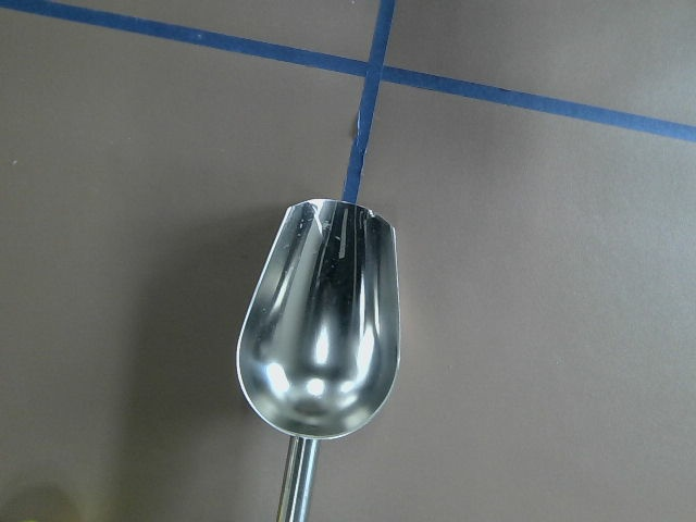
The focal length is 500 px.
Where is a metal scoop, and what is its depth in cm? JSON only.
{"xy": [318, 350], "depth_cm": 31.5}
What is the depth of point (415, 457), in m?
0.35
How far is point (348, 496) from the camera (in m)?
0.35
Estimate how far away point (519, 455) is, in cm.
35.2
